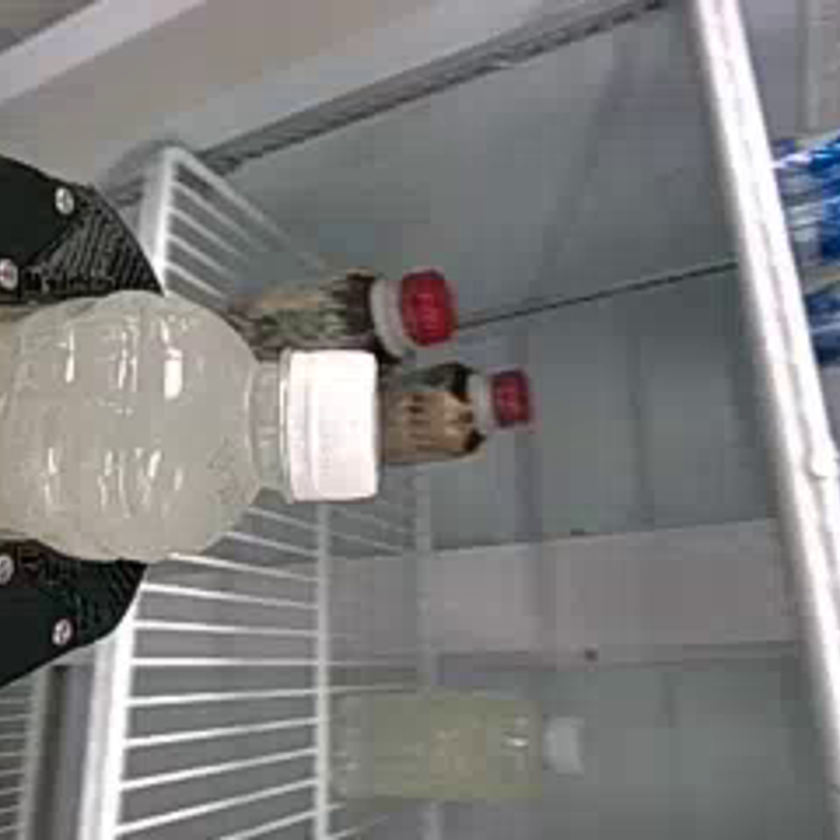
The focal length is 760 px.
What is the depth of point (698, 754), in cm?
53.1
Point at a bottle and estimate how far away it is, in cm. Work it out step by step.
Pixel: (82, 425)
Endpoints: (73, 302), (73, 554)
Apparent size = 554 − 302 = 252 px
Actual size ≈ 4.6 cm
Depth = focal length × actual size ÷ apparent size = 760 × 4.6 ÷ 252 = 13.9 cm
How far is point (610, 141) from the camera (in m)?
0.439
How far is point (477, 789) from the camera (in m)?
0.430
